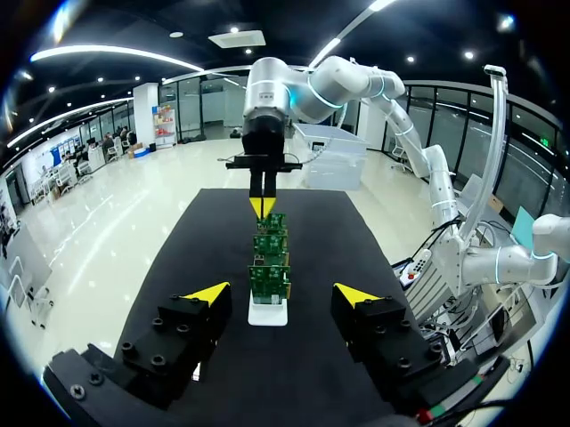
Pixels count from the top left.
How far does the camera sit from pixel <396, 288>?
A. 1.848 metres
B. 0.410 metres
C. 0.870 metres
B
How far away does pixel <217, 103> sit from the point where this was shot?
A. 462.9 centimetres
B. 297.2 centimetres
A
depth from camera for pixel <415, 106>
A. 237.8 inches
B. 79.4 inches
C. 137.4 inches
C
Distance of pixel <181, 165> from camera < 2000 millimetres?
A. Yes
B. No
B
